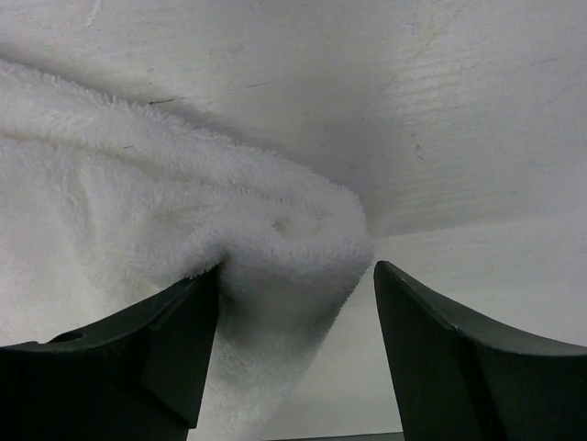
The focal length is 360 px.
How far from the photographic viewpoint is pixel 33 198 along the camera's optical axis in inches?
5.56

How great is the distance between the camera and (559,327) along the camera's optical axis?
20.2 cm

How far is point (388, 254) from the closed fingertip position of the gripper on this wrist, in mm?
47

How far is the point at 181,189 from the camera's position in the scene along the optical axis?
136 mm

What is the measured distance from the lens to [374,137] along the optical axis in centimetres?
13.5

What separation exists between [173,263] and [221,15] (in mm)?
84

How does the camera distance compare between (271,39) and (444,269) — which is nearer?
(271,39)

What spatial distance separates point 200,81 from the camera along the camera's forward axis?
0.405 feet

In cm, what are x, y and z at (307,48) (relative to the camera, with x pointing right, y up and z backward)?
(0.2, 5.8, -11.7)

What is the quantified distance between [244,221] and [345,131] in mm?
50

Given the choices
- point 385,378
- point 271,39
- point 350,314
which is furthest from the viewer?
point 385,378

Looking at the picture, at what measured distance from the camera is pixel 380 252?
0.554 ft

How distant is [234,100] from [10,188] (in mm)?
95

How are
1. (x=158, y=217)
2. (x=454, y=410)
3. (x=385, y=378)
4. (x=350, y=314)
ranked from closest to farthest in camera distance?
(x=454, y=410) → (x=158, y=217) → (x=350, y=314) → (x=385, y=378)

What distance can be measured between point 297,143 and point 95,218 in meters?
0.09

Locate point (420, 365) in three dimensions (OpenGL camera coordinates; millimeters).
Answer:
(32, -37, -95)

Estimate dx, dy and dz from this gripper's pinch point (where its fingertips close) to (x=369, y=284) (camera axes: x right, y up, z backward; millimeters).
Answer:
(36, -11, -33)

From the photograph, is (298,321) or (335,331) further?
(335,331)

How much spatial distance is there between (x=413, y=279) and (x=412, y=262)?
0.182ft

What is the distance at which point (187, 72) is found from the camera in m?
0.12

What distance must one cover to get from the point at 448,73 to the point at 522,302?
133 millimetres

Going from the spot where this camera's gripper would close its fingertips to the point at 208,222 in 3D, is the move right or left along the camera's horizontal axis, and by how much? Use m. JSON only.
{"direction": "left", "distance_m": 0.032}

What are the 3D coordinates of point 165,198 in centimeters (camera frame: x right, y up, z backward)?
(-5.1, 1.0, -13.5)

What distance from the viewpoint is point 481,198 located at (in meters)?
0.15

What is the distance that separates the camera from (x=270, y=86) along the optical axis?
0.408 feet

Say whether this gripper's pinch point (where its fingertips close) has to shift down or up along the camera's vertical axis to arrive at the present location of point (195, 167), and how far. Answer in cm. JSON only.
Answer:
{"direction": "up", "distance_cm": 4.0}
